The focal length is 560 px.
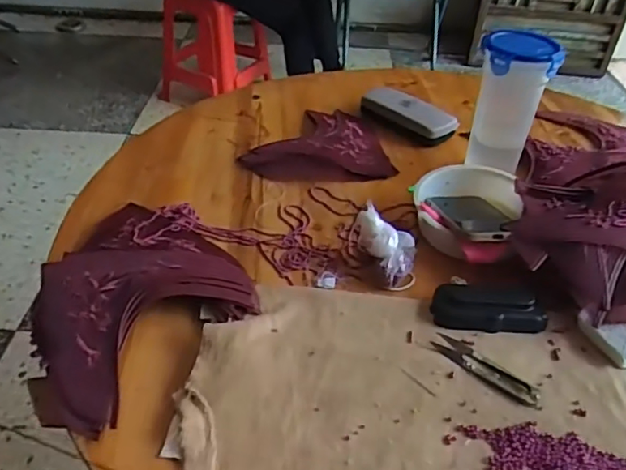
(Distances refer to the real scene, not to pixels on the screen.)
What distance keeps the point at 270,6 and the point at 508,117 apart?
1.616 metres

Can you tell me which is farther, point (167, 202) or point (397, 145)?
point (397, 145)

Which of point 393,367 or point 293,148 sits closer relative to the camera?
point 393,367

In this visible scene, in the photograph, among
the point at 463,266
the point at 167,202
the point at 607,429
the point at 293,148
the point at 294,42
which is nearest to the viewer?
the point at 607,429

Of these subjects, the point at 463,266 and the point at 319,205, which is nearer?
the point at 463,266

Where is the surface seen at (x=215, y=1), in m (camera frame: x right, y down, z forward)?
(-0.373, -0.894, 2.153)

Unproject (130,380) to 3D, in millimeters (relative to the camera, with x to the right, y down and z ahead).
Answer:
(-163, 130, 503)

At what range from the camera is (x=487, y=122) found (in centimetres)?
73.7

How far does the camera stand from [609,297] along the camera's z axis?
54.0 cm

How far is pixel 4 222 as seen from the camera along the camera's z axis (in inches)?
71.70

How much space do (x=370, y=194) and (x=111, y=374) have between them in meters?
0.403

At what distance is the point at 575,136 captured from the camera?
34.50 inches

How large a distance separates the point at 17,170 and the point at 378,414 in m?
1.983

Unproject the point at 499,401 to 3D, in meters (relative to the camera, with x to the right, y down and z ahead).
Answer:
(0.161, 0.144, 0.487)

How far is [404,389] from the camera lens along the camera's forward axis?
49.6 cm

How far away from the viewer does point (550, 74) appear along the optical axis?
0.658 m

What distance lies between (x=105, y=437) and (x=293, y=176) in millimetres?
421

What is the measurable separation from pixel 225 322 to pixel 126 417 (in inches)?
4.65

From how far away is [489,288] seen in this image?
588 mm

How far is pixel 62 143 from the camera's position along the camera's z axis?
2212 mm

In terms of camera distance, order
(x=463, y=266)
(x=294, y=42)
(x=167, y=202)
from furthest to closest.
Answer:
(x=294, y=42)
(x=167, y=202)
(x=463, y=266)

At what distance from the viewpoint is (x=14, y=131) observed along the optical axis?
2.237 meters
